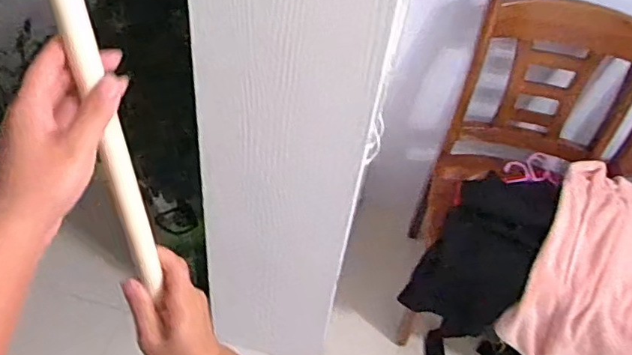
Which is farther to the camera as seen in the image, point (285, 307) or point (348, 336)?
point (348, 336)

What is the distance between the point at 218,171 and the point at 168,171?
0.383 meters

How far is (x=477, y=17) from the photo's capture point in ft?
4.737

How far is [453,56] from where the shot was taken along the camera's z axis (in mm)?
1498

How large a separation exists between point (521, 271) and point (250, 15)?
82.9cm

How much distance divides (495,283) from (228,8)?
2.934 feet

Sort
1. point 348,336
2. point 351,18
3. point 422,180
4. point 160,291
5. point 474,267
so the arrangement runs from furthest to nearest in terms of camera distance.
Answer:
point 422,180, point 348,336, point 474,267, point 351,18, point 160,291

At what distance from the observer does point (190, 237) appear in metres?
1.506

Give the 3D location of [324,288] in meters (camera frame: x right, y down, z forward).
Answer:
(0.018, 0.251, 1.247)

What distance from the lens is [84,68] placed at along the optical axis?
0.362m

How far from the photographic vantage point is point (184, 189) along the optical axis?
1.435 metres

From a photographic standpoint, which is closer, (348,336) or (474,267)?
(474,267)

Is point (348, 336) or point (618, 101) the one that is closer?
point (618, 101)

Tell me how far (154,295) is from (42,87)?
0.677ft

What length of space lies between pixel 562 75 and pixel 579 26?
0.128 meters

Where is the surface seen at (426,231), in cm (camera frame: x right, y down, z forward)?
(27.8, 13.6, 139.6)

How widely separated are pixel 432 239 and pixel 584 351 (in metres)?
0.413

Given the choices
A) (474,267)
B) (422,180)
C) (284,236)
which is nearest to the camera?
(284,236)

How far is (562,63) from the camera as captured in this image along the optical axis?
1.268 meters

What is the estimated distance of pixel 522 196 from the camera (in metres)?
1.221

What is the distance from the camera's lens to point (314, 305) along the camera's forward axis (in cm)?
129.8

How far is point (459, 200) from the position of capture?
50.91 inches

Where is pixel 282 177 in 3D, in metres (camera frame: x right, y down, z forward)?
(-0.064, -0.001, 1.044)
